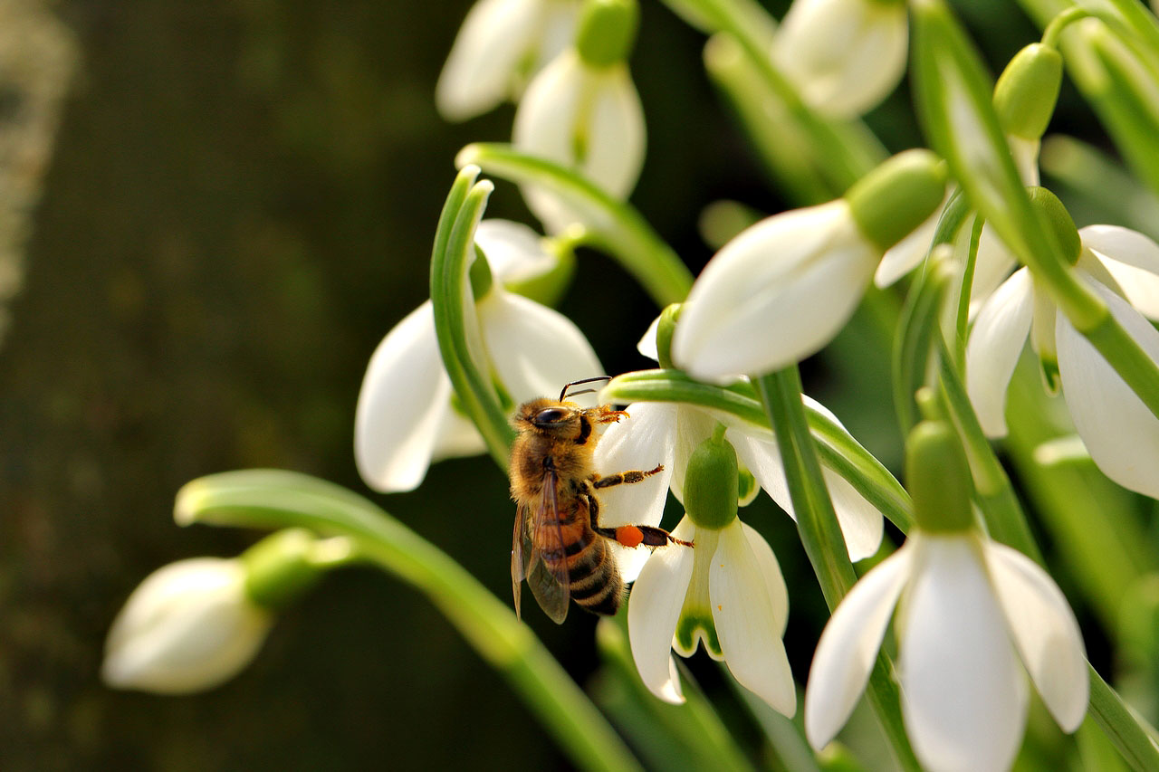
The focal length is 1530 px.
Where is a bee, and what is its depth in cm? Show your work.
Position in the image: (568, 508)
Opposite edges: (563, 387), (582, 607)
Size in pixels = sqrt((582 - 563)^2 + (607 - 387)^2) = 221 px
Physical size ≈ 1.5 cm
Distance from the camera = focal length * physical size / size in pixels = 1530 * 1.5 / 221 = 10.4 cm
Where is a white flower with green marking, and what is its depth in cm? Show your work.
Position in the image: (425, 385)
Opposite edges: (359, 471), (557, 262)
Size in pixels = sqrt((557 - 359)^2 + (471 - 262)^2) = 288 px
Physical size ≈ 2.0 cm
Distance from the camera = focal length * physical size / size in pixels = 1530 * 2.0 / 288 = 10.6 cm
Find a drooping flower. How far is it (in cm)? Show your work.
Position in the image: (714, 593)
Opposite edges: (704, 442), (740, 683)
Size in pixels = sqrt((740 - 704)^2 + (683 - 442)^2) = 244 px
Physical size ≈ 1.5 cm
Distance from the camera = focal length * physical size / size in pixels = 1530 * 1.5 / 244 = 9.4 cm
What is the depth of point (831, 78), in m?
0.133
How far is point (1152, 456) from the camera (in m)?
0.089
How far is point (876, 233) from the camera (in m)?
0.078
